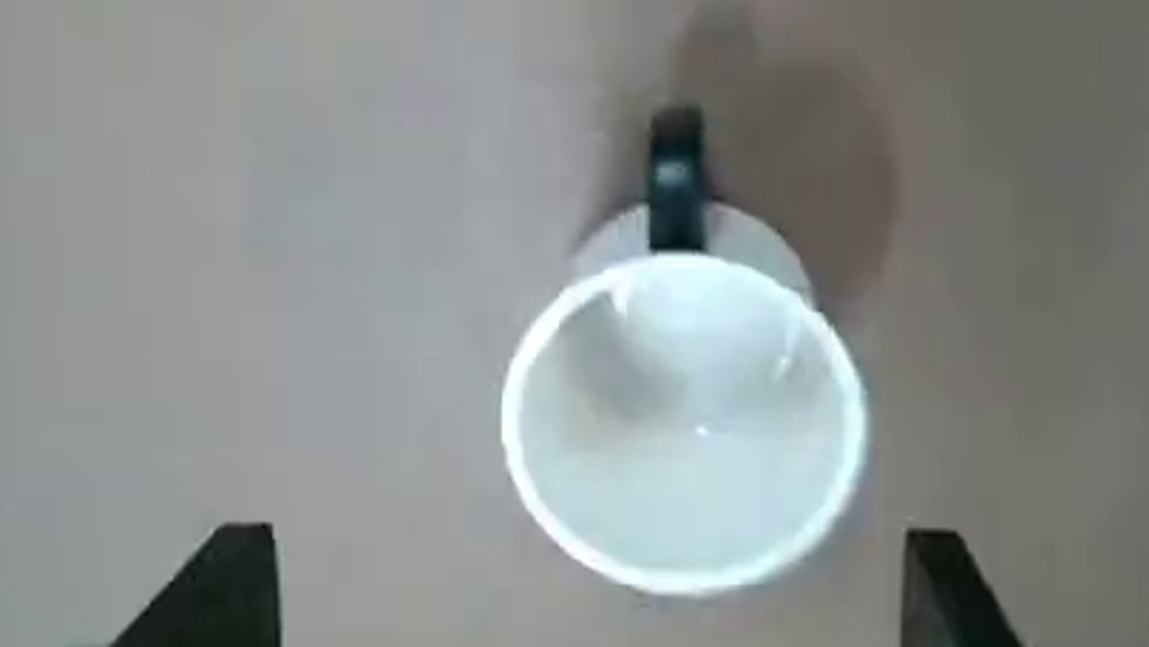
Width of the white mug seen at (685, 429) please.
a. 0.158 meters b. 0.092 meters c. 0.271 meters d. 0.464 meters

b. 0.092 meters

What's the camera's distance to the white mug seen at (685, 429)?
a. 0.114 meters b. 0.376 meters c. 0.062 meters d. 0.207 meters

b. 0.376 meters

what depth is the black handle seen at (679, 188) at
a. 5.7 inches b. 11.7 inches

b. 11.7 inches

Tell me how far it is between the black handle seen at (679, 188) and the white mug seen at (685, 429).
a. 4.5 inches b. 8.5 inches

a. 4.5 inches

